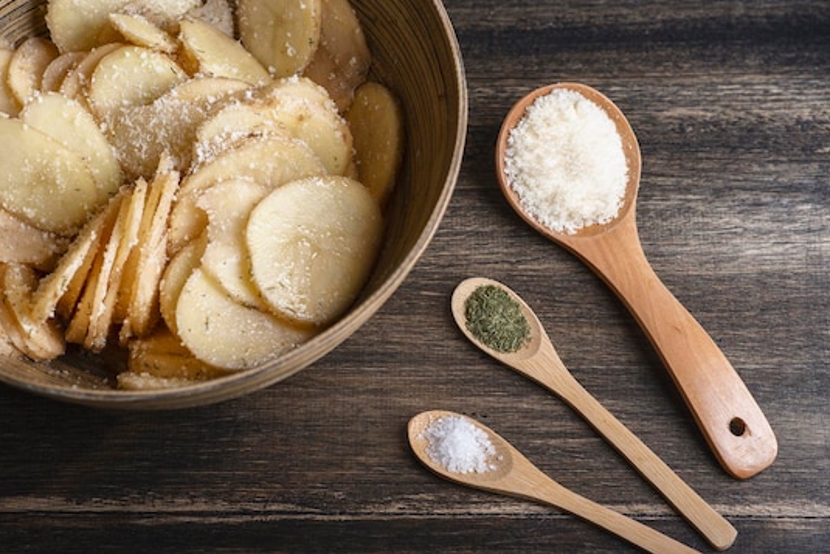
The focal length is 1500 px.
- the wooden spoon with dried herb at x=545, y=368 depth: 0.57 m
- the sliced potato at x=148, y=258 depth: 0.52 m
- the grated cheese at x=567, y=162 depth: 0.58 m
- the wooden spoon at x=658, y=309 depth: 0.57 m
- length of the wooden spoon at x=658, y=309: 0.17 m
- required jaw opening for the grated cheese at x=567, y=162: 0.05 m
